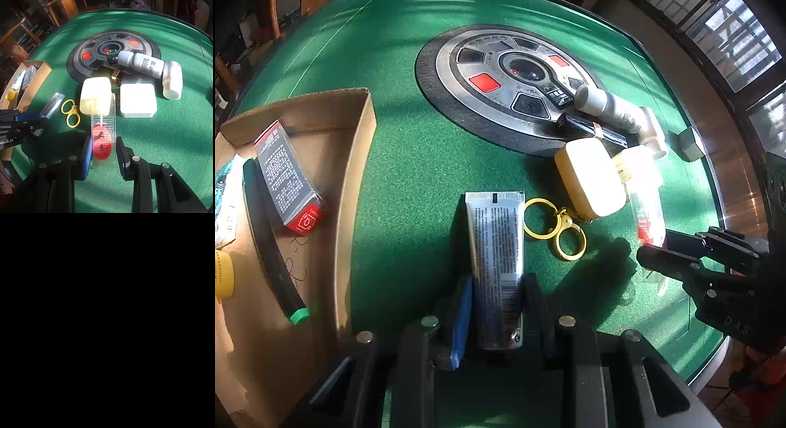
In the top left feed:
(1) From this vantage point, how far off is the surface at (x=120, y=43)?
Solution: About 21.5 cm
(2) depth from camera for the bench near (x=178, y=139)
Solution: About 11.8 cm
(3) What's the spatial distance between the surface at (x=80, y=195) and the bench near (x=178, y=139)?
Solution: About 18.0 cm
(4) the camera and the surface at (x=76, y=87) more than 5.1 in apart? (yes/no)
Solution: Yes
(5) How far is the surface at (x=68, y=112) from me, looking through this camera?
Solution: About 16.6 cm
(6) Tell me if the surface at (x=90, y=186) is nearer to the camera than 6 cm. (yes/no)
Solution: No
